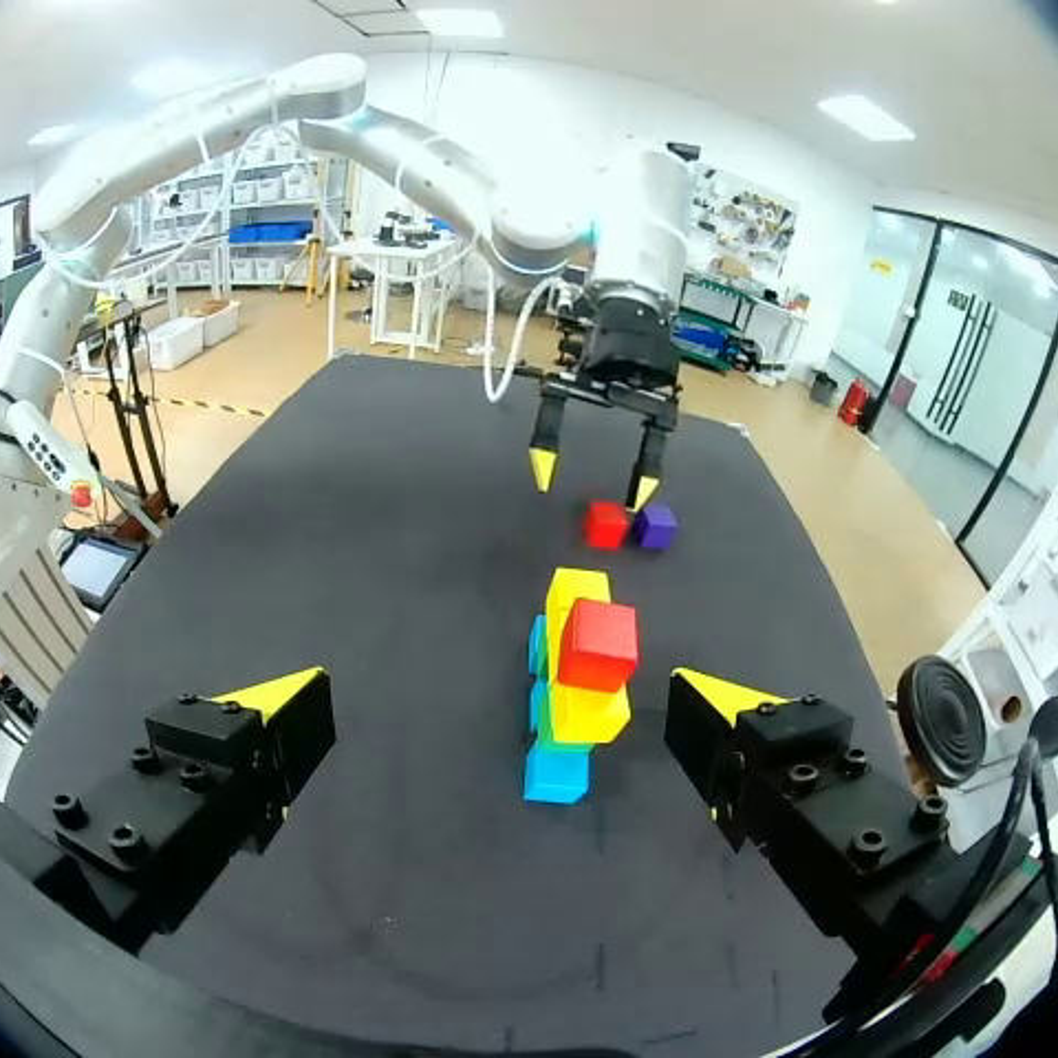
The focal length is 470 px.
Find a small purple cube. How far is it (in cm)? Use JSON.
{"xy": [657, 527], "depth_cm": 41.9}
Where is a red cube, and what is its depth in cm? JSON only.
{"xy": [602, 638], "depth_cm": 19.3}
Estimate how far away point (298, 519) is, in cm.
38.0
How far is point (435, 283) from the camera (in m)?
2.893
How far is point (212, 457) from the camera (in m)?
1.601
